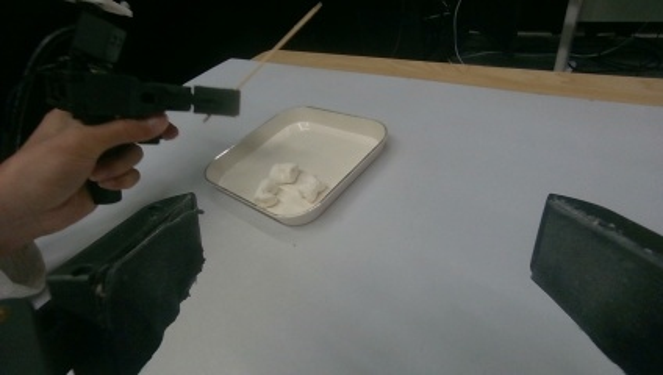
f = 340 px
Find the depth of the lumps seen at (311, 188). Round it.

30 centimeters or so.

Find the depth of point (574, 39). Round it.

159 centimeters or so.

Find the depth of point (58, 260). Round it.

32 centimeters or so.

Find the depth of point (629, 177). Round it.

25 centimeters or so.

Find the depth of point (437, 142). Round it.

33 centimeters or so.

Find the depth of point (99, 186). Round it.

29 centimeters or so.

